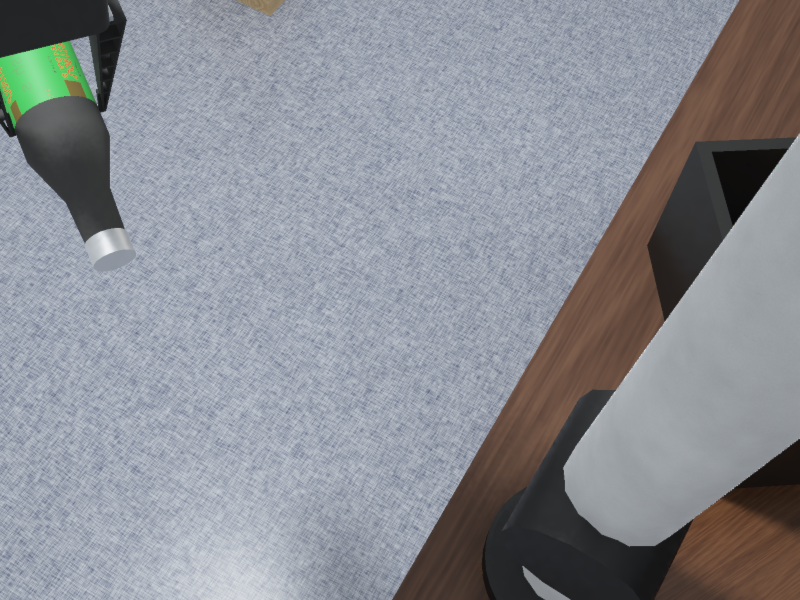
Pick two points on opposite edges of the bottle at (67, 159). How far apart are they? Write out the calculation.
Actual span ≈ 5.4 cm
Edge pixels: (36, 172), (109, 143)
Span in the image = √((109 - 36)² + (172 - 143)²) = 79 px
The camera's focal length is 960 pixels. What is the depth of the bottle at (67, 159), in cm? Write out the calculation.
Distance = focal length · actual span / span in the image = 960 · 5.4 / 79 = 65.6 cm
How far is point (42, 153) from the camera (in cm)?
66.0
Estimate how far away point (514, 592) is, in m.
0.784
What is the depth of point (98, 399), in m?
1.712
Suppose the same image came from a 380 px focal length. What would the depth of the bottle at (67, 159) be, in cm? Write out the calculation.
Distance = focal length · actual span / span in the image = 380 · 5.4 / 79 = 26.0 cm
